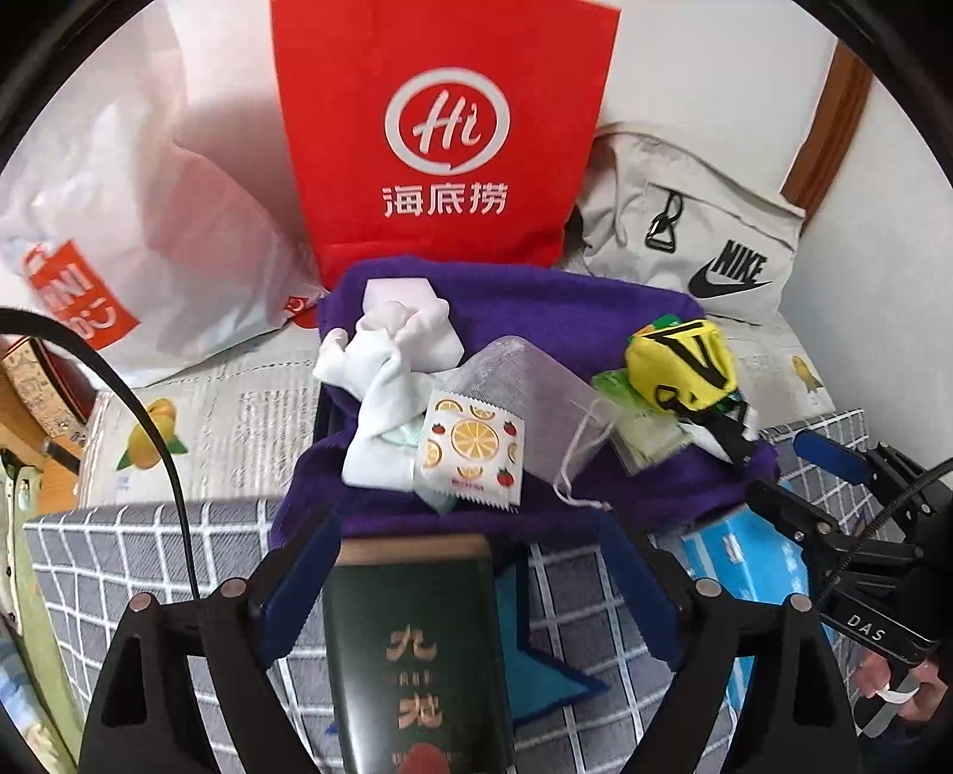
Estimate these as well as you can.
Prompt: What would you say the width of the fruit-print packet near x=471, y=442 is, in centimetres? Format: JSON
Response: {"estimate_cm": 6.4}

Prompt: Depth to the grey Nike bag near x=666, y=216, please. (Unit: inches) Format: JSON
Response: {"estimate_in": 10.8}

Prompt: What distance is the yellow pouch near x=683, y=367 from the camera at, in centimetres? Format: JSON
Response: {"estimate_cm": 24.2}

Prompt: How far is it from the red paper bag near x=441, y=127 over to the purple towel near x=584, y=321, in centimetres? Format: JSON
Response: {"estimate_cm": 20.4}

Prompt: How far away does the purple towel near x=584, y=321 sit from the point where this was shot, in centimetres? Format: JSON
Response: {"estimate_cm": 31.4}

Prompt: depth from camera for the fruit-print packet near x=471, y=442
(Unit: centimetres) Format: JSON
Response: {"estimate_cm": 21.2}

